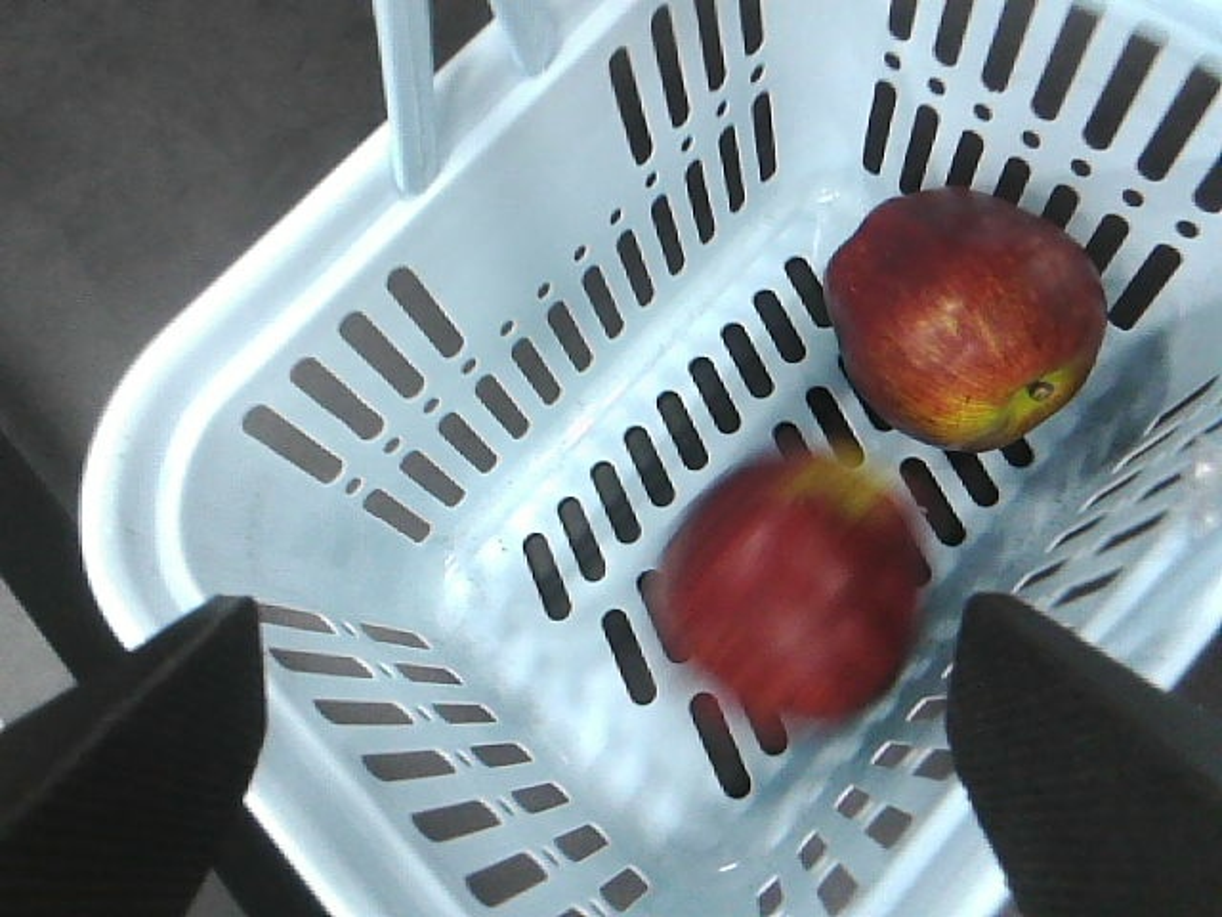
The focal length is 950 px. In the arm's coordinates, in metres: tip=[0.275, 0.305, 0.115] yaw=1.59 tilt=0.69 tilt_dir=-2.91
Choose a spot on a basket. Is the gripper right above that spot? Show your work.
Basket: at (434, 425)
Going straight down, the gripper lands at: (710, 705)
Offset right in the image ≈ -0.079 m
Offset up in the image ≈ 0.079 m
Image right, in the arm's axes = (cos(yaw), sin(yaw)) = (cos(1.59), sin(1.59)) = (-0.019, 1.000)
Image up, in the arm's axes = (-sin(yaw), cos(yaw)) = (-1.000, -0.019)
Move = offset right × image right + offset up × image up = -0.079 × (-0.019, 1.000) + 0.079 × (-1.000, -0.019) = (-0.077, -0.081) m
Target = tip + move = (0.275, 0.305) + (-0.077, -0.081) = (0.198, 0.224) m
Distance to move = √((-0.077)² + (-0.081)²) = 0.112 m
Lined up (within 0.02 m)? 0.112 ≥ 0.02, so no
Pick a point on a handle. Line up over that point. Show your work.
Handle: at (405, 109)
Going straight down, the gripper lands at: (710, 705)
Offset right in the image ≈ -0.054 m
Offset up in the image ≈ 0.117 m
Image right, in the arm's axes = (cos(yaw), sin(yaw)) = (cos(1.59), sin(1.59)) = (-0.019, 1.000)
Image up, in the arm's axes = (-sin(yaw), cos(yaw)) = (-1.000, -0.019)
Move = offset right × image right + offset up × image up = -0.054 × (-0.019, 1.000) + 0.117 × (-1.000, -0.019) = (-0.116, -0.056) m
Target = tip + move = (0.275, 0.305) + (-0.116, -0.056) = (0.159, 0.249) m
Distance to move = √((-0.116)² + (-0.056)²) = 0.129 m
Lined up before moving (within 0.02 m)? 0.129 ≥ 0.02, so no
